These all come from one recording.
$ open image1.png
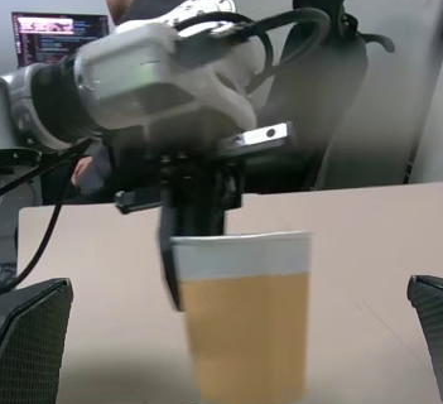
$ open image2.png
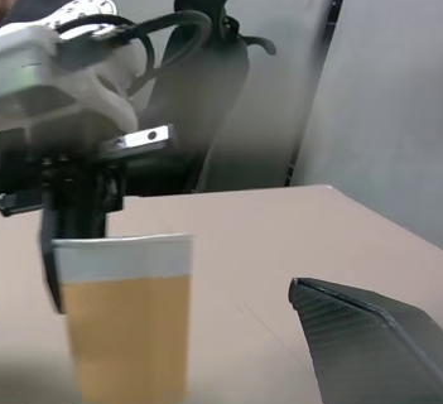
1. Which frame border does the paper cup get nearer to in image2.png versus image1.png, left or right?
left
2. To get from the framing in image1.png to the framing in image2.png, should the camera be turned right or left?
right
